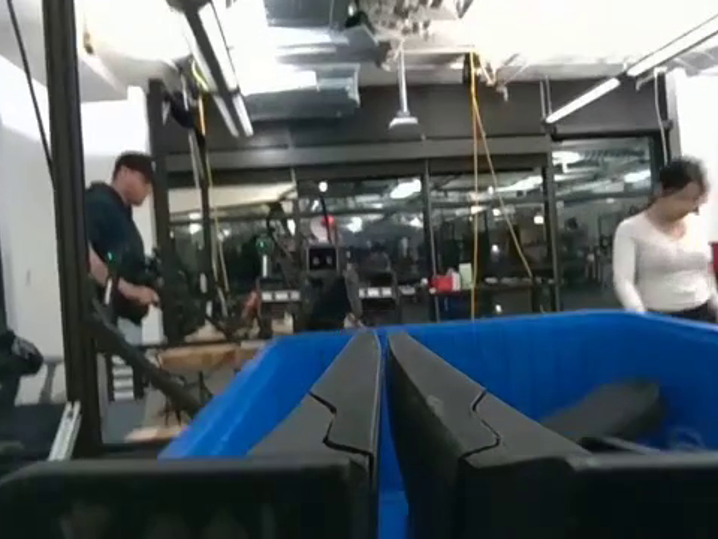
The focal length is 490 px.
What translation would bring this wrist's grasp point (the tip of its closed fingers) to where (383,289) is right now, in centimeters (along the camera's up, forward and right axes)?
(-0.9, 53.7, 2.5)

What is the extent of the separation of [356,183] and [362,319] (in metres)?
4.46

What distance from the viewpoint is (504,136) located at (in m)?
5.02

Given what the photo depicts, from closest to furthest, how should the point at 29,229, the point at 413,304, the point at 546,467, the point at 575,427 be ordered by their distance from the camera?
1. the point at 546,467
2. the point at 575,427
3. the point at 29,229
4. the point at 413,304

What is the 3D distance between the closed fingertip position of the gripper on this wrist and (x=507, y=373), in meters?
0.53

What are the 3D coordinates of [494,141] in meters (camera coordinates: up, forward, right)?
(1.311, 5.019, 1.386)

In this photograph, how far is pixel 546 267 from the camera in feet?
16.46

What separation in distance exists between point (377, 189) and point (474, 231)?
107.2 cm

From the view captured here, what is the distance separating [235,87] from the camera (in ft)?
11.03

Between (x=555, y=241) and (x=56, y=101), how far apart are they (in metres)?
4.94

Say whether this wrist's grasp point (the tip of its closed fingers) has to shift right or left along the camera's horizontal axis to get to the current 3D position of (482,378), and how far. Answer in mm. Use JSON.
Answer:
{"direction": "right", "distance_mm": 141}

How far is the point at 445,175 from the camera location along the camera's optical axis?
16.422ft

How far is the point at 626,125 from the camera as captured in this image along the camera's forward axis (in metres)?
5.06

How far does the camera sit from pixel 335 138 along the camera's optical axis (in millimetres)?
4943

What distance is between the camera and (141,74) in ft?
13.04

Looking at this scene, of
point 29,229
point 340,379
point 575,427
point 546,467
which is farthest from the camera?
point 29,229

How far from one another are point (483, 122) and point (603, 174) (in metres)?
1.35

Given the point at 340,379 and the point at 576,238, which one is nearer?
the point at 340,379

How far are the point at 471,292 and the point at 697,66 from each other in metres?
3.25

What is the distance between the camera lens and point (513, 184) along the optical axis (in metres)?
5.03

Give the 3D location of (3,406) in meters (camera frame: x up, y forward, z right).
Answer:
(-0.717, 2.486, -1.858)

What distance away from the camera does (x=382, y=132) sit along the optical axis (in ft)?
16.29

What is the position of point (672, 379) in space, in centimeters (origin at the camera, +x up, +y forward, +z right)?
(-11.1, 49.8, 31.7)

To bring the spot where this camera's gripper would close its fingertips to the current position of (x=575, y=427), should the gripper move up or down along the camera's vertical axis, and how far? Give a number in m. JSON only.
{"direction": "down", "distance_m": 0.122}

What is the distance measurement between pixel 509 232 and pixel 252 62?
2.94 meters

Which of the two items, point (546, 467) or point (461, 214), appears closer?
point (546, 467)

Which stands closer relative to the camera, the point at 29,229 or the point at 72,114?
the point at 72,114
